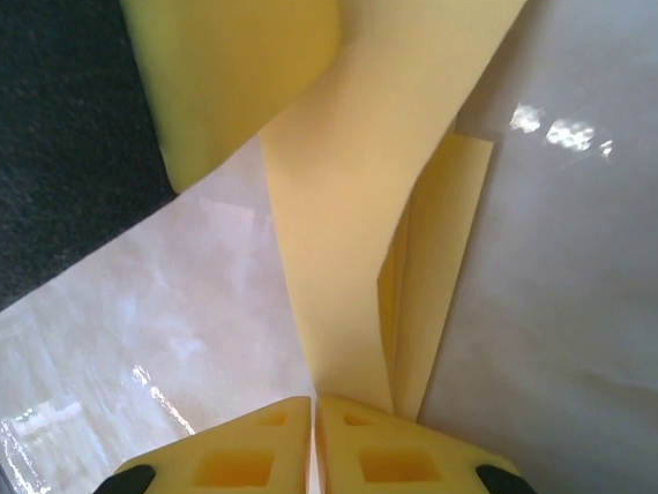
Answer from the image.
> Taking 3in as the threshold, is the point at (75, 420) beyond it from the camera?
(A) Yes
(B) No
(A)
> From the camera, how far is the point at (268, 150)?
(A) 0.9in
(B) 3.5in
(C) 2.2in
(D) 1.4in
(B)
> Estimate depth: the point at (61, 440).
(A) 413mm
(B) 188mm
(B)
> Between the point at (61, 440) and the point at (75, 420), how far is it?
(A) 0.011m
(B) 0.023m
(B)
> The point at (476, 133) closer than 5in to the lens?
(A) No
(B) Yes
(B)
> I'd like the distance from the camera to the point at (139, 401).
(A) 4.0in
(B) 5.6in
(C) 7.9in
(B)
